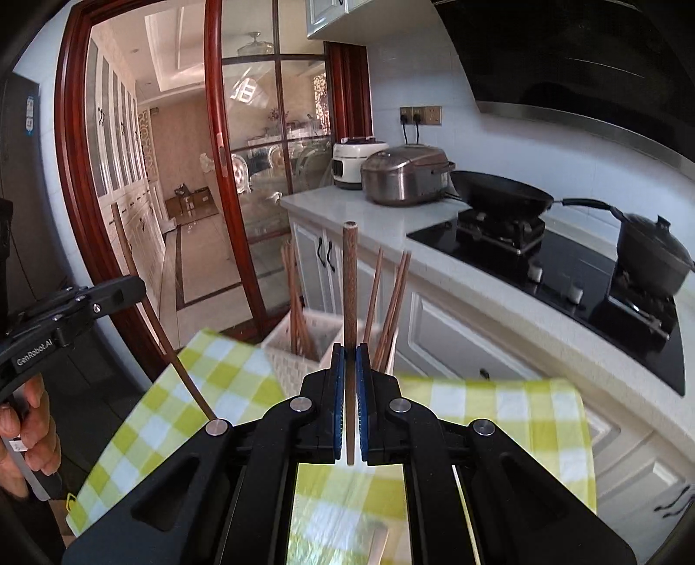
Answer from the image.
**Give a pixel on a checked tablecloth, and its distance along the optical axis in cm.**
[478, 404], 36.3cm

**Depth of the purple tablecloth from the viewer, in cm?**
I can't spot any purple tablecloth.

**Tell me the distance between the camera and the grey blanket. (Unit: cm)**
I can't see the grey blanket here.

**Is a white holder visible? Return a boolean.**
True

